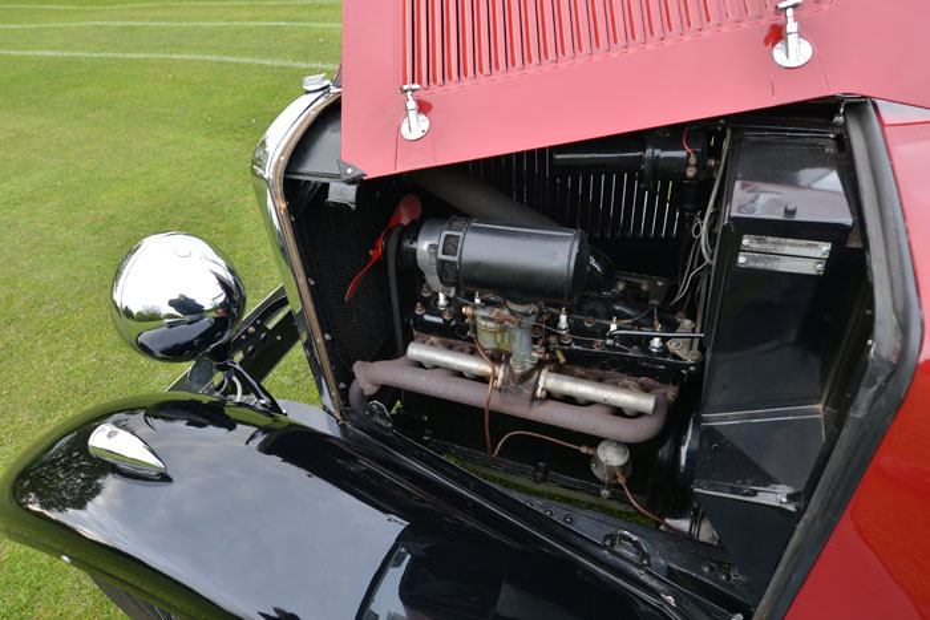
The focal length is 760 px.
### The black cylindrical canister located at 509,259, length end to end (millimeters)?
About 229 millimeters.

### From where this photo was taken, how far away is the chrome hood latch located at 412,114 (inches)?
About 41.1 inches.

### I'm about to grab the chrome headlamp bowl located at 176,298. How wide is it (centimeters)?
About 20.6 centimeters.

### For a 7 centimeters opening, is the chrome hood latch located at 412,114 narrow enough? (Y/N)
Y.

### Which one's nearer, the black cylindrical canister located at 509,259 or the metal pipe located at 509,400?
The black cylindrical canister.

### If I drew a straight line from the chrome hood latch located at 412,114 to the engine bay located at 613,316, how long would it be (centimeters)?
About 43.3 centimeters.

